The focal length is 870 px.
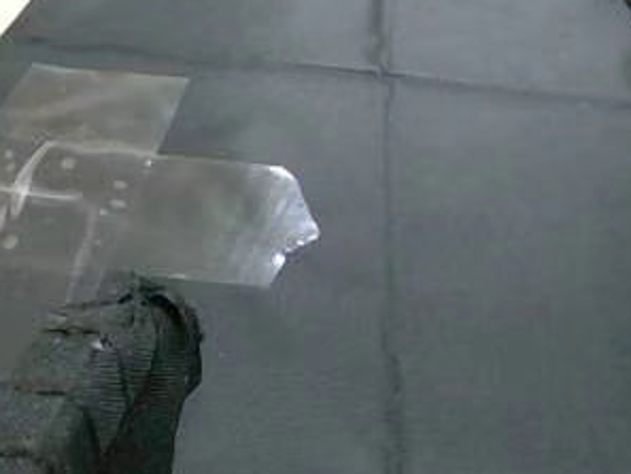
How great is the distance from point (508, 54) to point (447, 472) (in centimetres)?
20.7

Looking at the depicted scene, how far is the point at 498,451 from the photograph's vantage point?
189 millimetres

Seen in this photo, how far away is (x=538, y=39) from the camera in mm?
354

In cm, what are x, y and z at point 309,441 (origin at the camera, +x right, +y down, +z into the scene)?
(-0.1, 4.5, 18.9)

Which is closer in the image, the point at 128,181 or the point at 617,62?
the point at 128,181

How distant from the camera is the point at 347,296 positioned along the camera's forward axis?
226 mm

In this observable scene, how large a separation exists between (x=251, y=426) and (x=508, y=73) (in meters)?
0.194

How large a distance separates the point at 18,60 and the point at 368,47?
0.126 m

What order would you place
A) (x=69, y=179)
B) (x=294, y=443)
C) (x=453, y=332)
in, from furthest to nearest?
(x=69, y=179), (x=453, y=332), (x=294, y=443)

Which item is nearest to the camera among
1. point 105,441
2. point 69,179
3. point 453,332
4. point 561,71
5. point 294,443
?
point 105,441

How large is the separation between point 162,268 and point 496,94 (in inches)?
5.88

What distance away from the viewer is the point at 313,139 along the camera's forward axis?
11.14 inches

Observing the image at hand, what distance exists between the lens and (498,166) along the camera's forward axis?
0.277 meters

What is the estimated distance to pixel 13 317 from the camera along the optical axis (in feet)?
0.699

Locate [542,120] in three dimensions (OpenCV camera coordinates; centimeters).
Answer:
(8.2, -4.2, 30.4)

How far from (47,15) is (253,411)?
0.206m

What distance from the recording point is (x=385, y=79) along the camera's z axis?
31.7 centimetres

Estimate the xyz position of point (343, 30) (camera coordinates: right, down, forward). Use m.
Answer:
(0.011, -0.082, 0.345)

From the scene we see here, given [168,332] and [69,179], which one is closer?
[168,332]

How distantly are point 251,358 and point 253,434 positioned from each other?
0.075 ft

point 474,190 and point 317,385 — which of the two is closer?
point 317,385

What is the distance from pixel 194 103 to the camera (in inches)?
11.60

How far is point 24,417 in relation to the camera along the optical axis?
0.233 feet
